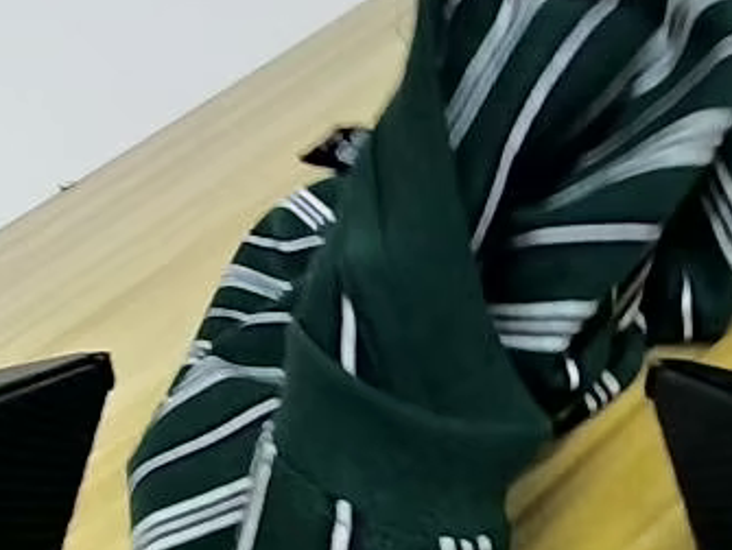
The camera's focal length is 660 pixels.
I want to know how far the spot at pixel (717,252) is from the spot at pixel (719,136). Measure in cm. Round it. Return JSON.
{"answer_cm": 3}
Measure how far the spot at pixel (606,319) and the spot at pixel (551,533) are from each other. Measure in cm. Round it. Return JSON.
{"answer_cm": 5}
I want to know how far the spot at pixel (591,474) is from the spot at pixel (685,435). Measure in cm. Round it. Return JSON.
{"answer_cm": 7}
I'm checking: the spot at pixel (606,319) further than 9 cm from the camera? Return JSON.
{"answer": true}
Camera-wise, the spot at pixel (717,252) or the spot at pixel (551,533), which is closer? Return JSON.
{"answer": "spot at pixel (551,533)"}
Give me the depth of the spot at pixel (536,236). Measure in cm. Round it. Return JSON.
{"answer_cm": 15}
